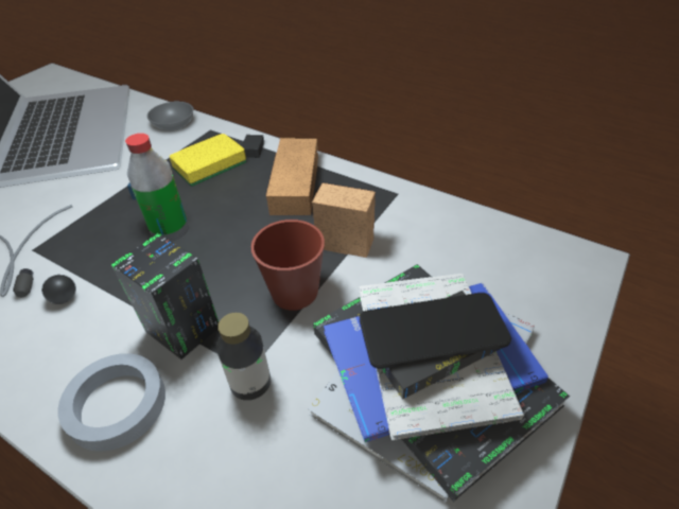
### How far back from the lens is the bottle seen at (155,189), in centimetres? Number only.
69.1

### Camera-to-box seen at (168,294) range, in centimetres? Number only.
54.0

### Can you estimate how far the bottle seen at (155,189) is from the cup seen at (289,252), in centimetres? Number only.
20.5

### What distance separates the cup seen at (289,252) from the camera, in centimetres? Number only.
67.3

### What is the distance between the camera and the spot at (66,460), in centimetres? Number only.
52.4

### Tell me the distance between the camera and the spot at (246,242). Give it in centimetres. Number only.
75.2

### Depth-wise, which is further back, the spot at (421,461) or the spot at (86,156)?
spot at (86,156)

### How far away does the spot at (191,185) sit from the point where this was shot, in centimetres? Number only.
85.2

